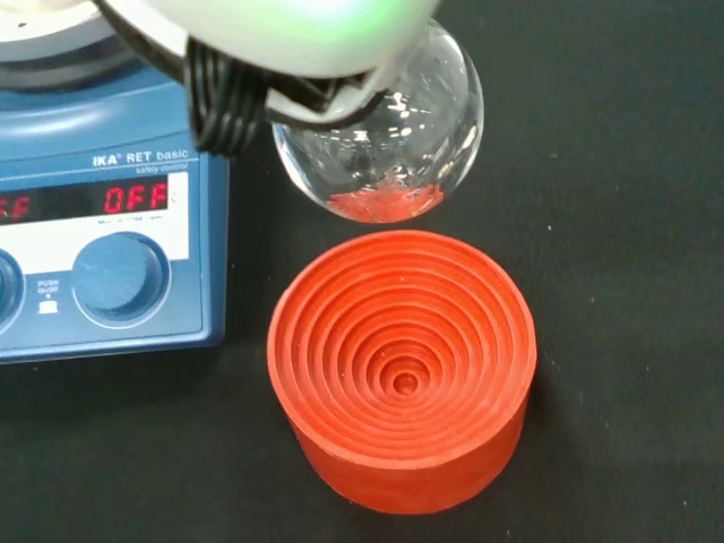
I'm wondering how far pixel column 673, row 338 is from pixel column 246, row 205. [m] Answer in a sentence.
I get 0.210 m.
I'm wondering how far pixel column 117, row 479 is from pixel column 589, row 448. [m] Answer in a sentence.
I get 0.187 m.
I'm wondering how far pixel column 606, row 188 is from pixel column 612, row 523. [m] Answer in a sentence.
I get 0.160 m.
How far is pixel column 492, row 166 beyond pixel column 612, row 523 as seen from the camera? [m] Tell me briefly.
Just about 0.100 m.
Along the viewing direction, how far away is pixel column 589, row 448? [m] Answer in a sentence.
I'd say 0.268 m.
